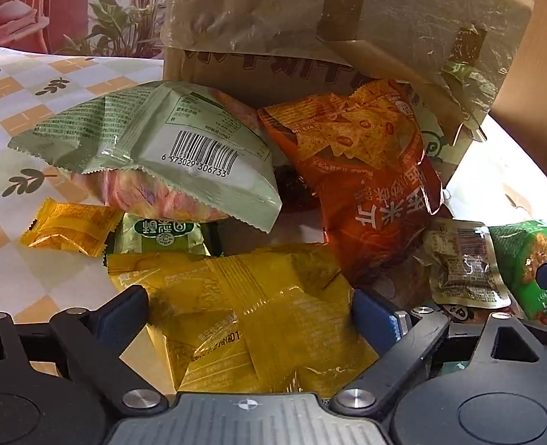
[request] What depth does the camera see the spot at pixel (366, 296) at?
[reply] Looks like 0.130 m.
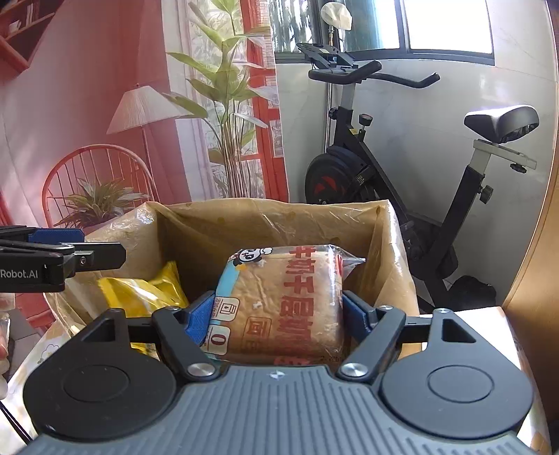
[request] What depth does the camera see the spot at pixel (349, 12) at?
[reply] Looks like 1.038 m.
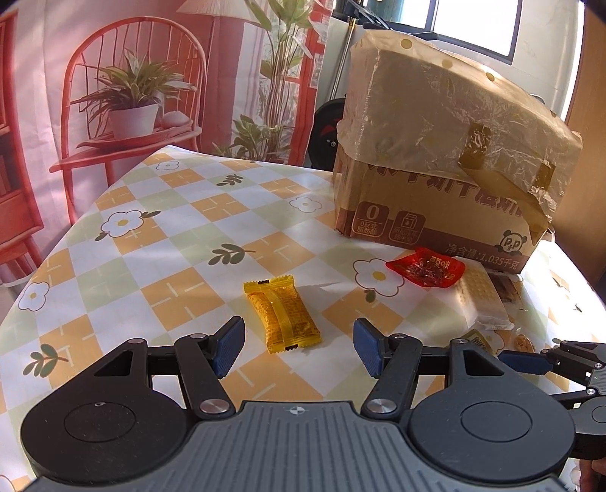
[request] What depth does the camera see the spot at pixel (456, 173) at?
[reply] Looks like 0.253 m.
